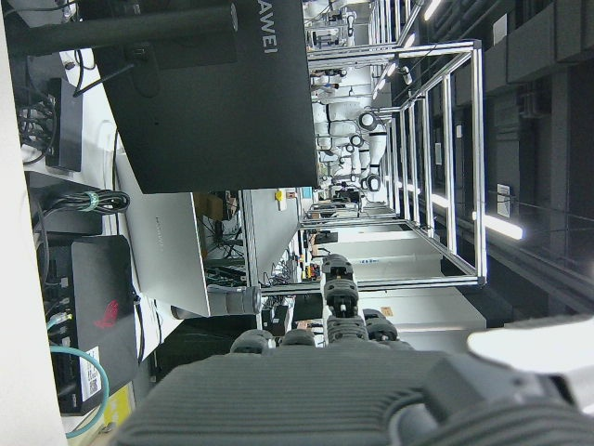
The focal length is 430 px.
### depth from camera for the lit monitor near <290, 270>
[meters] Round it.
not in view

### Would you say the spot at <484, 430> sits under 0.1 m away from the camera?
yes

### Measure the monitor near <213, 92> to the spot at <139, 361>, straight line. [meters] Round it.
0.53 m

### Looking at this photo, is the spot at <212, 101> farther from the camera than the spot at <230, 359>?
yes

